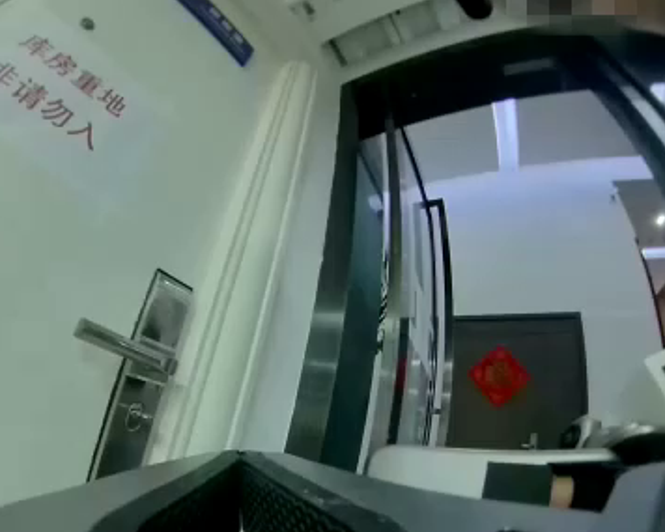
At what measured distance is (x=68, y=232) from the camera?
232 millimetres

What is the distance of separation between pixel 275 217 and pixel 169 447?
45.0cm

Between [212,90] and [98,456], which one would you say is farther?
[212,90]

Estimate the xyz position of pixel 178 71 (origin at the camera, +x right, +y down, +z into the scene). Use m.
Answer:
(-0.251, -0.377, 0.433)

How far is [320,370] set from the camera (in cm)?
59.0

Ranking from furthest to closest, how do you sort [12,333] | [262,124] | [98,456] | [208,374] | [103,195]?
[262,124] > [208,374] > [103,195] > [98,456] > [12,333]

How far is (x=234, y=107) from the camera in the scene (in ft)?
1.880

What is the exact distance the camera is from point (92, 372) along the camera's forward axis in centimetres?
22.9

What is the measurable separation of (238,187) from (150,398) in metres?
0.410

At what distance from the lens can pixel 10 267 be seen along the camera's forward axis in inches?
6.50

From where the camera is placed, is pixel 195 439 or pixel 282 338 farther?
pixel 282 338

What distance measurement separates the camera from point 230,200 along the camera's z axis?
503mm

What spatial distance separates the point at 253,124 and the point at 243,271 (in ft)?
1.266

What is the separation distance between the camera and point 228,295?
0.421 meters

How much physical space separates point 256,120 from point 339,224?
34.7cm

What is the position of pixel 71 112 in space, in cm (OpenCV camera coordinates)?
(-30.8, -22.2, 24.8)

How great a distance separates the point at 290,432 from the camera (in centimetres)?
52.8

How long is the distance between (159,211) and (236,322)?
209 millimetres

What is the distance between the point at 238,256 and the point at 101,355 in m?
0.269

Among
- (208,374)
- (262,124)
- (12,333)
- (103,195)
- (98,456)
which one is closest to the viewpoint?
(12,333)

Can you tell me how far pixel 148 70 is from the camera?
37.1cm

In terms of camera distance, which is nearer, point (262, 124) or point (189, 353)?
point (189, 353)

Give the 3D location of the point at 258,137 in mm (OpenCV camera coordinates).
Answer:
(-152, -300, 622)
